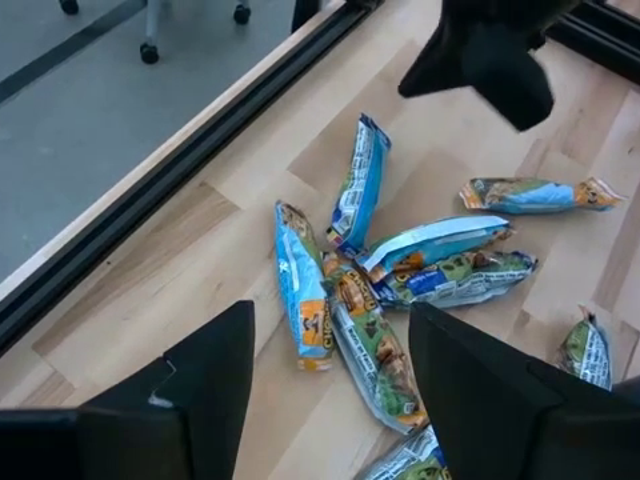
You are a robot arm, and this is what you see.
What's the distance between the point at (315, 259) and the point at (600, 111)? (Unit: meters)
0.358 meters
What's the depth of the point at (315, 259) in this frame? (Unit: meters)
0.304 meters
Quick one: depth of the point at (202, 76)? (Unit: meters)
1.491 meters
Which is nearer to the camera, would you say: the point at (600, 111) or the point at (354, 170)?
the point at (354, 170)
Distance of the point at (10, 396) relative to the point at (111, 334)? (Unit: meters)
0.070 meters
